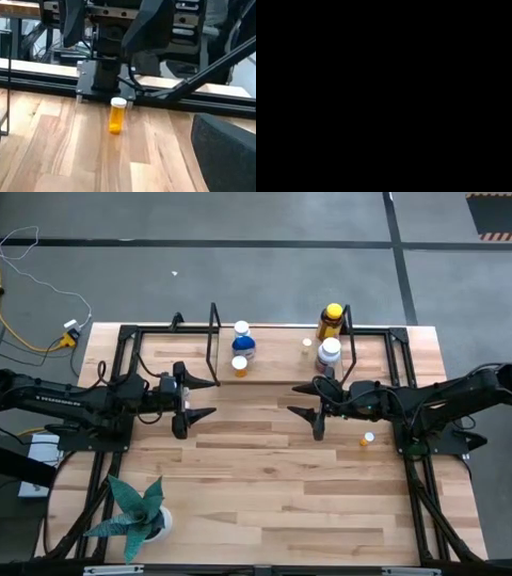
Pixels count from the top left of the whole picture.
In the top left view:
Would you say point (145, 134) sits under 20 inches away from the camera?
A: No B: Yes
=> A
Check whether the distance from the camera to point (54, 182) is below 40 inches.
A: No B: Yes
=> B
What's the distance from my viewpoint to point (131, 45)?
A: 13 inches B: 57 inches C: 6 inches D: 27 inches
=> A
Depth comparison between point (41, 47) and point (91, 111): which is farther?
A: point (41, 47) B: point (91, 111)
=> A
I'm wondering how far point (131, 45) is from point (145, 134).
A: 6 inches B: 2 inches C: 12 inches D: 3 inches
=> C
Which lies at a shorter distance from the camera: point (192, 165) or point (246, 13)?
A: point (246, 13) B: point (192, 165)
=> B
